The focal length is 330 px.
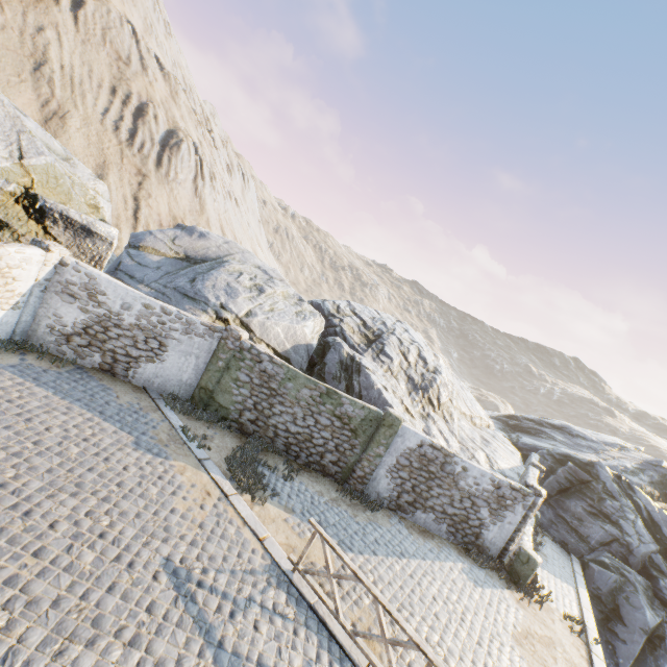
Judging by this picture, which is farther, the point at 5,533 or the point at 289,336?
the point at 289,336

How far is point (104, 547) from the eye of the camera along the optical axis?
5930 millimetres

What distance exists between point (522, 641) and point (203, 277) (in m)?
15.8

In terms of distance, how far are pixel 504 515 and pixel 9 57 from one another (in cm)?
4277

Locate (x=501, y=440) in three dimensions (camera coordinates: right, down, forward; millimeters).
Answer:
(11608, 7367, 23000)

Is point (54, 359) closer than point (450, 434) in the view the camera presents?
Yes

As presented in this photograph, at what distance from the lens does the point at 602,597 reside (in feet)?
49.3

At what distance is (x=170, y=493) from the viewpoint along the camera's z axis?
780 cm

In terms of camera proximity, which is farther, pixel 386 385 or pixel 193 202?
pixel 193 202

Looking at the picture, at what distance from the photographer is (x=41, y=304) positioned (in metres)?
10.3

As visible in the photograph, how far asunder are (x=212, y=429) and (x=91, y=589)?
237 inches

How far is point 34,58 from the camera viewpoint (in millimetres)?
26688

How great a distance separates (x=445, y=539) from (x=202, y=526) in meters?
9.06

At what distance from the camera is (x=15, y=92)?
24.1m

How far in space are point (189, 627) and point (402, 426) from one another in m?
8.12

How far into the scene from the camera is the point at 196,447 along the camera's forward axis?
9.78m

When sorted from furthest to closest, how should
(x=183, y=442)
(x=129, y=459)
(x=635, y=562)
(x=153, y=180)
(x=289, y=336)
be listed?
(x=153, y=180) > (x=635, y=562) > (x=289, y=336) > (x=183, y=442) > (x=129, y=459)

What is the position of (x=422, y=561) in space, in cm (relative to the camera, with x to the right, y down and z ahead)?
(273, 699, 1023)

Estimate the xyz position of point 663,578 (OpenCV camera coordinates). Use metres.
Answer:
(15.28, 11.37, 15.45)

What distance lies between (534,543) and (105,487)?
1786 cm

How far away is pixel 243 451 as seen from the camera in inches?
420

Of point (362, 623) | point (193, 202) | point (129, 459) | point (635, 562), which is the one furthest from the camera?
point (193, 202)

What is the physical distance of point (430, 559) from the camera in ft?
34.6
